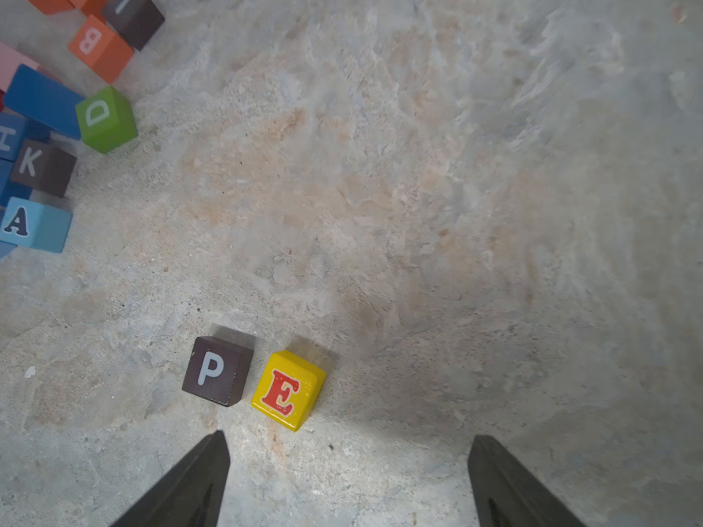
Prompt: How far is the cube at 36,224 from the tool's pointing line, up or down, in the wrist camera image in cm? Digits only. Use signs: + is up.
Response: 3.0

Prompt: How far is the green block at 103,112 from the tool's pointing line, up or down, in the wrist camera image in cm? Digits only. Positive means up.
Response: 9.3

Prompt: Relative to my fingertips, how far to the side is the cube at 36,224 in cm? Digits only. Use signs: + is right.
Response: -21.1

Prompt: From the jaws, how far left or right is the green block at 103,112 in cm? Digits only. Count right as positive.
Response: -17.1

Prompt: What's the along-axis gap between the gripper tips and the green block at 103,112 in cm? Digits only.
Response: 16.8

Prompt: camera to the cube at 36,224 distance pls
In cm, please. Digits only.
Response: 19.9

